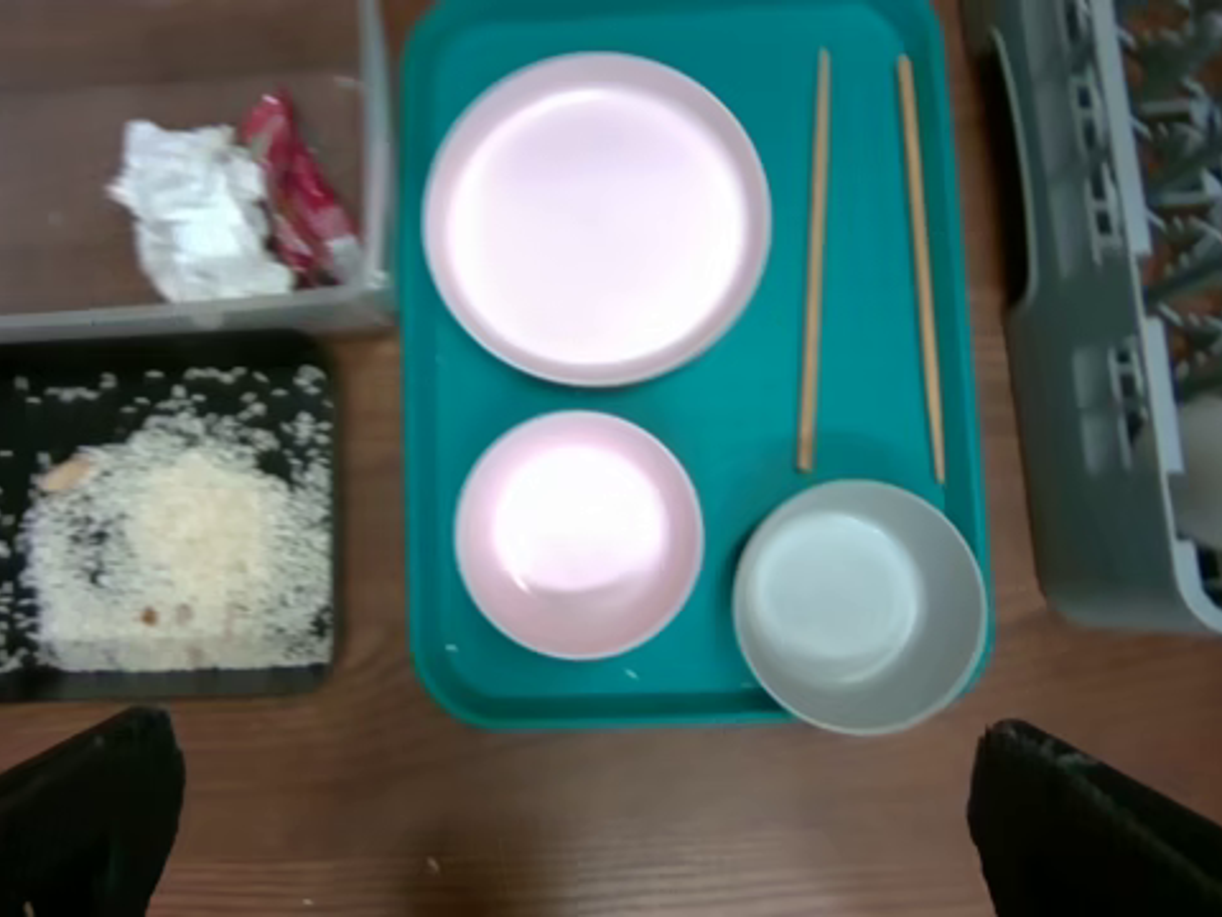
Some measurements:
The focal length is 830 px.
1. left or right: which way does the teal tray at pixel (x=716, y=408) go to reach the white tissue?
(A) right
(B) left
(B) left
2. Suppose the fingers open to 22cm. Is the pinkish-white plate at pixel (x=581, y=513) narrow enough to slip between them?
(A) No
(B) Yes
(B) Yes
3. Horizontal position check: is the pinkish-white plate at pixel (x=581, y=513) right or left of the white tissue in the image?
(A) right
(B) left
(A) right
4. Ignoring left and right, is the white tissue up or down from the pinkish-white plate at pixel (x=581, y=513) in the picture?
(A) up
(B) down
(A) up
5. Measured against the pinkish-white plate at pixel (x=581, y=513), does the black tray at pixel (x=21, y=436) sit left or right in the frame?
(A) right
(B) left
(B) left
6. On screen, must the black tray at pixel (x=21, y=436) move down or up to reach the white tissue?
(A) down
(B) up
(B) up
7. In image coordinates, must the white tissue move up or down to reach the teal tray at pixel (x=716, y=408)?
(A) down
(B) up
(A) down
